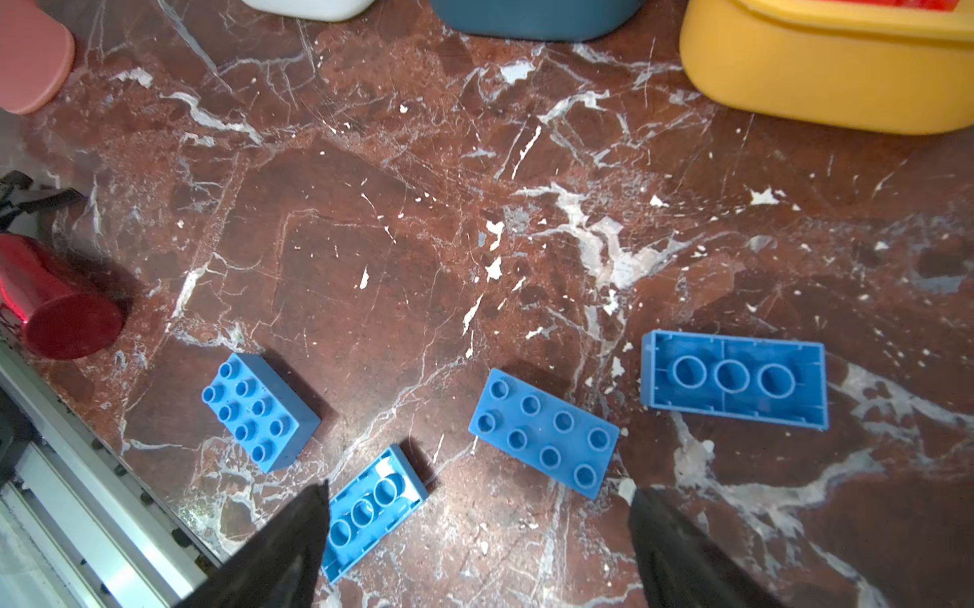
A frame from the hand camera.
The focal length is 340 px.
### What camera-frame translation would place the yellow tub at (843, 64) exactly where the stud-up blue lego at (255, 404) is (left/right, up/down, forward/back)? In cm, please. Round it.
left: 27; down: 14; forward: 6

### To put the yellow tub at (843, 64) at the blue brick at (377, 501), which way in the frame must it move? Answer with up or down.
down

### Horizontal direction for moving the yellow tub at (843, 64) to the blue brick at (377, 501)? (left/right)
left

